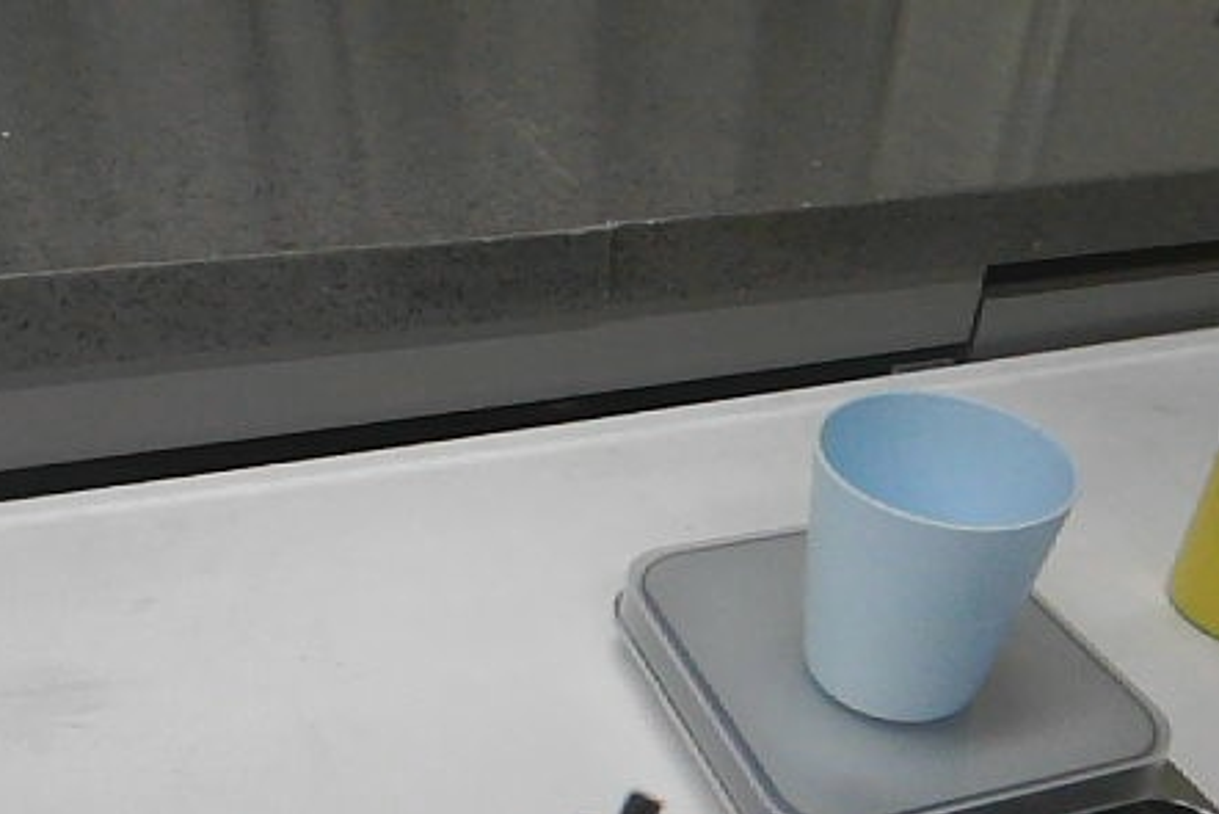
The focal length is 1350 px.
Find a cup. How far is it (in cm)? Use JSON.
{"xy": [892, 591], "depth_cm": 38.5}
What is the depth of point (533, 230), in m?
0.565
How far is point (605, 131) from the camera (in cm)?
67.7
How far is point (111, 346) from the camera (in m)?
0.522
